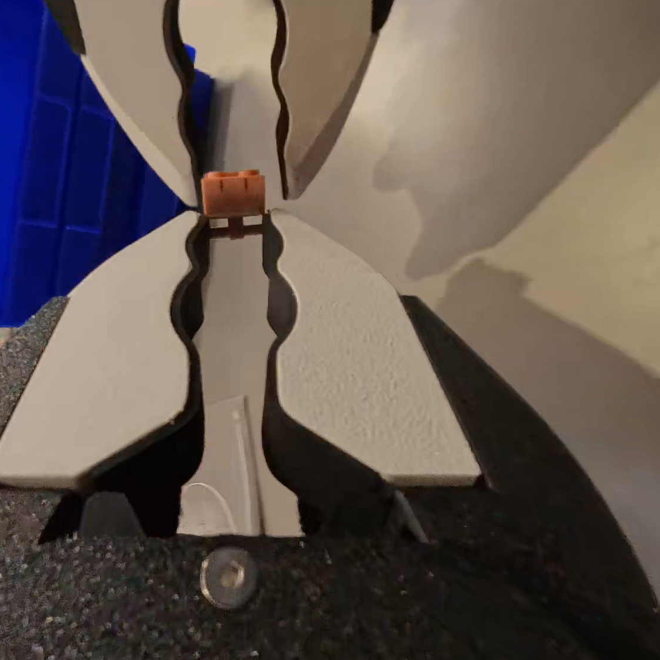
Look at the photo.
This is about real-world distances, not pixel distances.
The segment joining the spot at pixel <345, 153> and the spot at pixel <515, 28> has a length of 8.7 centimetres.
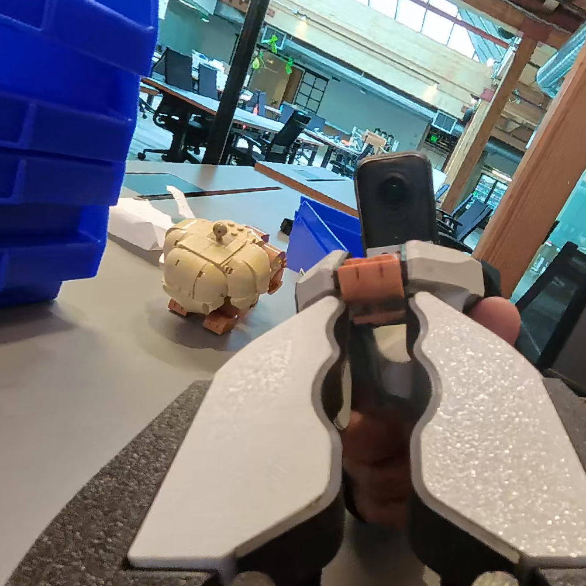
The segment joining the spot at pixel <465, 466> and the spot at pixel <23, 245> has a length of 28.0 centimetres.
